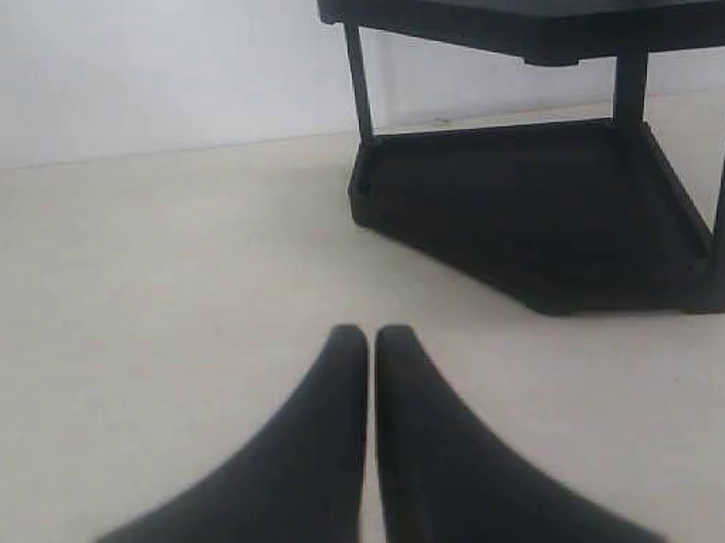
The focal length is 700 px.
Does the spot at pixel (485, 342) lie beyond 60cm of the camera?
no
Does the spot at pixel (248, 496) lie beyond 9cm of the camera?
no
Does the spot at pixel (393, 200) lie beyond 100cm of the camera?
no
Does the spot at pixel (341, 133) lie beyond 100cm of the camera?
no
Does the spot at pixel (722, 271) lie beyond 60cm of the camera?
no
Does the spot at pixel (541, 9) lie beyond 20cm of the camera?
yes
